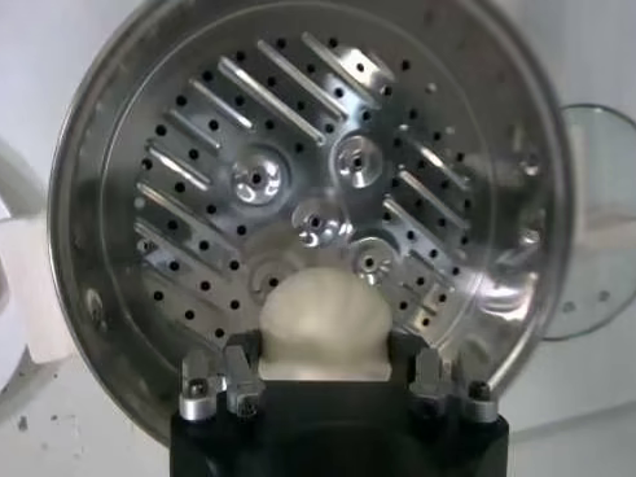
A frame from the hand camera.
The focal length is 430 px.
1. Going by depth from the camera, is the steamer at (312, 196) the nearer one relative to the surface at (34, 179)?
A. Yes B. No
A. Yes
